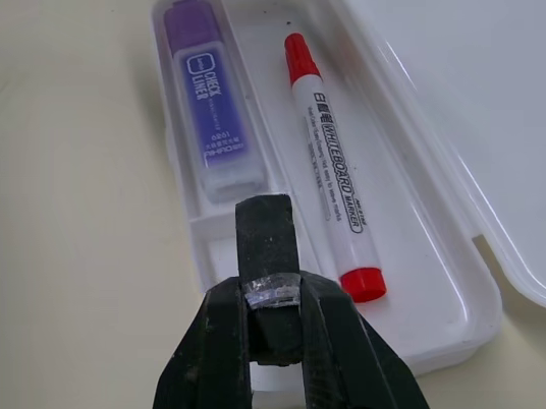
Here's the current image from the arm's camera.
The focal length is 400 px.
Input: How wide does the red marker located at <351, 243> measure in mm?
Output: roughly 13 mm
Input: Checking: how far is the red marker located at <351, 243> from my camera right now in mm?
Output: roughly 133 mm
